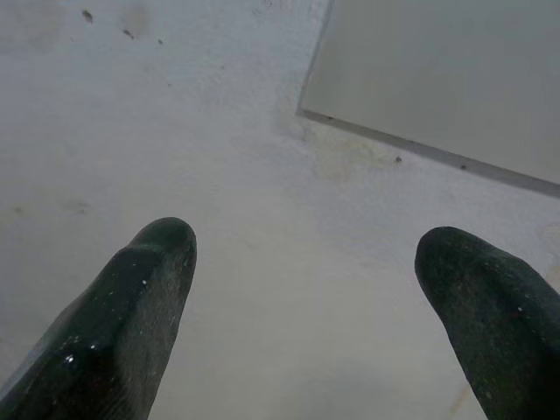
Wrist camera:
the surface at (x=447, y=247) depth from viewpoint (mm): 89
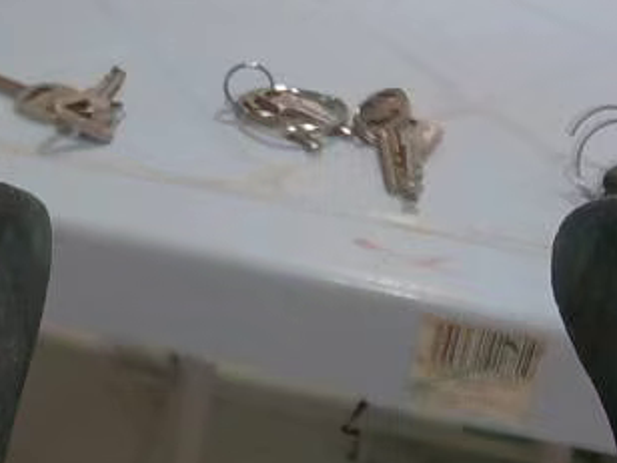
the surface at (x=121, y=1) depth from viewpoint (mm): 374
